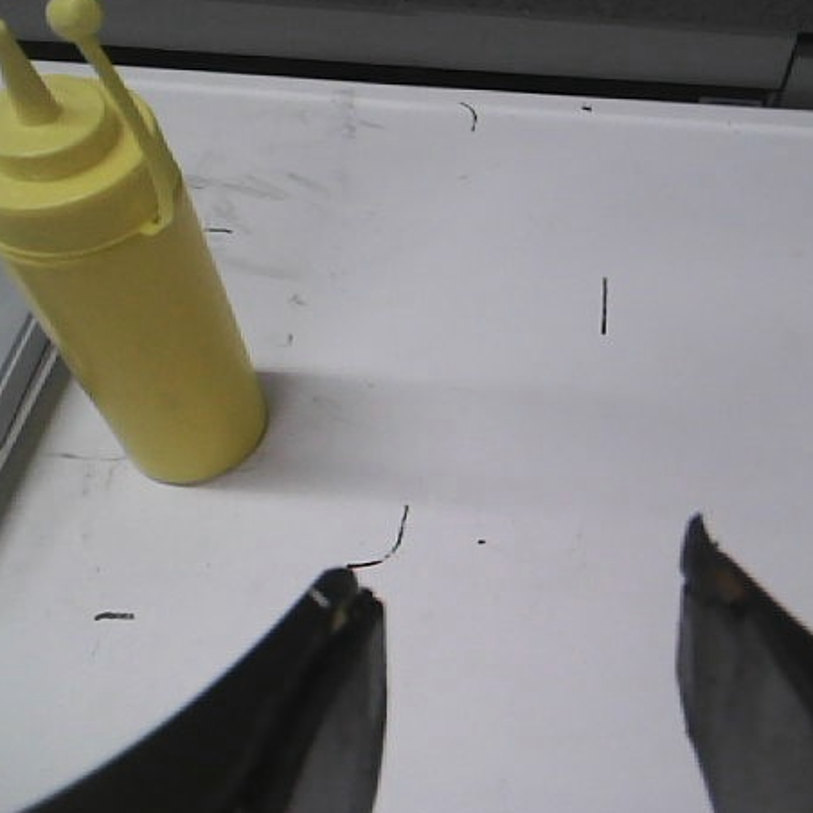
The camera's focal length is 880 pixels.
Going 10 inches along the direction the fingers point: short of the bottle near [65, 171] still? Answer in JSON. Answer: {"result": false}
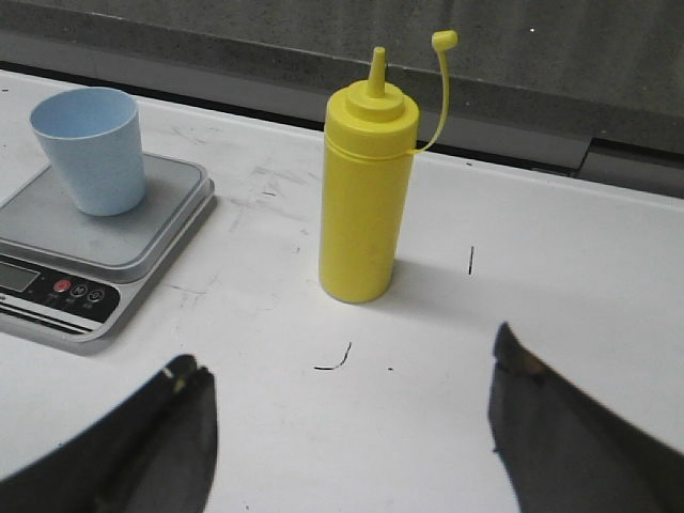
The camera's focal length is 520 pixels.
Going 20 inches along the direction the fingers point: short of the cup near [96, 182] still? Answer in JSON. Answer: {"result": false}
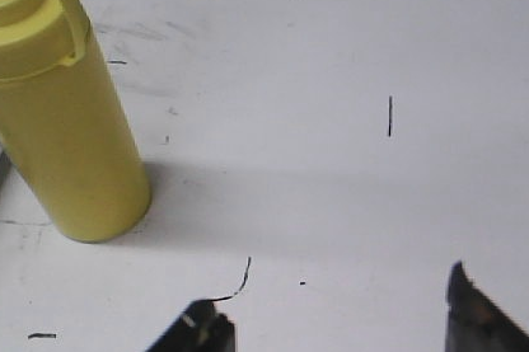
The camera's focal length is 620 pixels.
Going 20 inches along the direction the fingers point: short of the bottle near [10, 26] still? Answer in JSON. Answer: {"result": false}
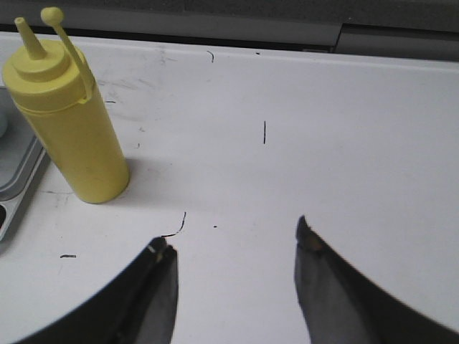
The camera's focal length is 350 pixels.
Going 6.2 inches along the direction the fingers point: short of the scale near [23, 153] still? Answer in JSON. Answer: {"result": true}
